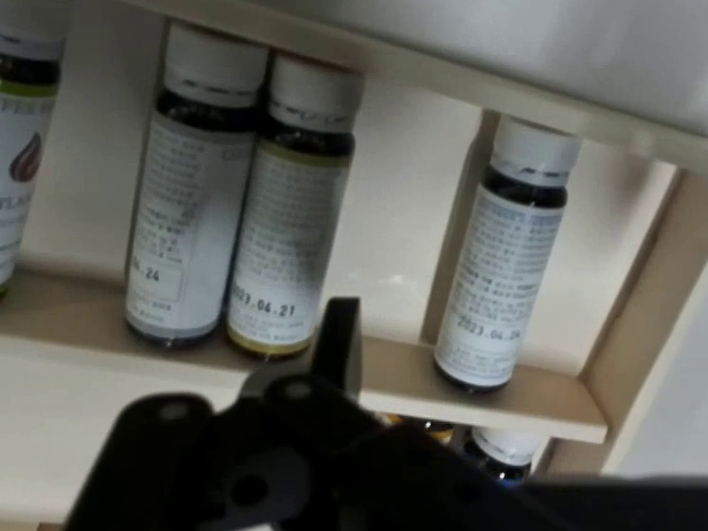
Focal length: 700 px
- physical length of the small bottle @ <208, 113>: 7.8 centimeters
- the small bottle @ <208, 113> aperture needed: 2.3 centimeters
